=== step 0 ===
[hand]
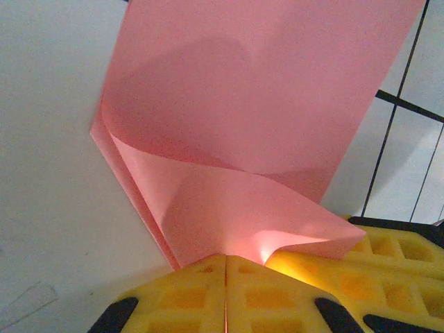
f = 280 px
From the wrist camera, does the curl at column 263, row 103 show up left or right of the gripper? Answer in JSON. {"result": "right"}
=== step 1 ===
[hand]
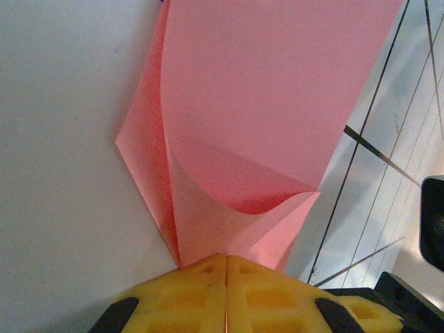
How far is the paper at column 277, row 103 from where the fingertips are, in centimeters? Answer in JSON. {"result_cm": 6}
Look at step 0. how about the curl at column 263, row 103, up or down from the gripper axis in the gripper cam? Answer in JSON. {"result": "up"}
